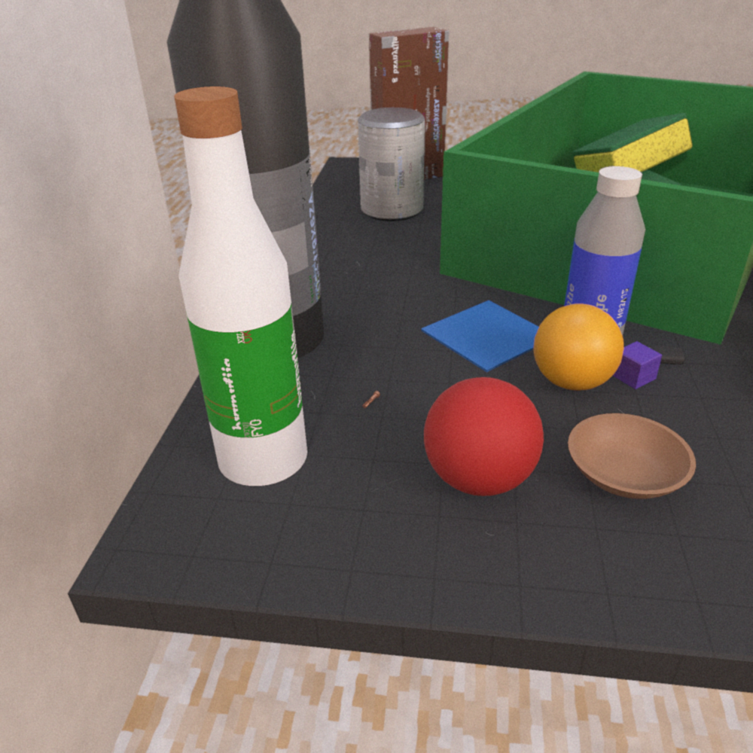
the bowl located at (631, 455) or the tile located at (485, 335) in front	the bowl
the sponge located at (637, 144) or the block located at (638, 365) in front	the block
the point at (537, 340) or the point at (150, 124) in front	the point at (537, 340)
the point at (295, 258) or the point at (346, 285) in front	the point at (295, 258)
the point at (352, 625) or the point at (194, 404) in front	the point at (352, 625)
